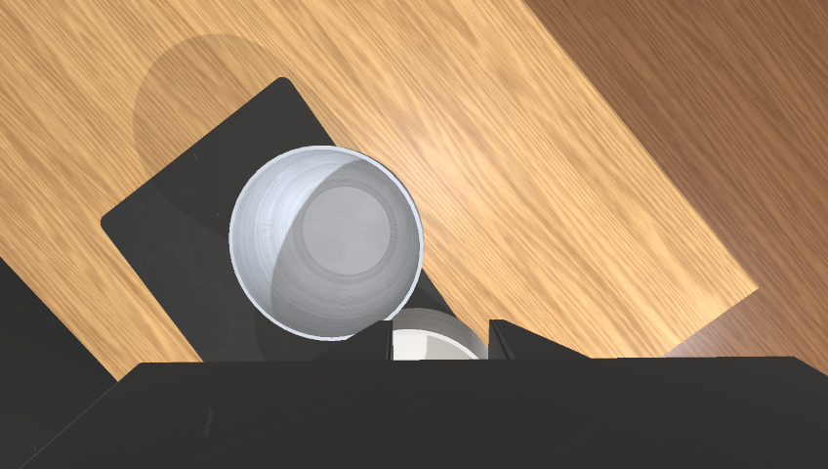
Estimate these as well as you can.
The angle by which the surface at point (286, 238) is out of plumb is 42 deg.
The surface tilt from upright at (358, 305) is 29 deg.
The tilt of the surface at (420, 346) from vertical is 90 deg.
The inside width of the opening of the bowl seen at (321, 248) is 139 millimetres.
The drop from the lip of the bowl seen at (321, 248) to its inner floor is 69 millimetres.
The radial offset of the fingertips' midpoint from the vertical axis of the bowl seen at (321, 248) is 95 millimetres.
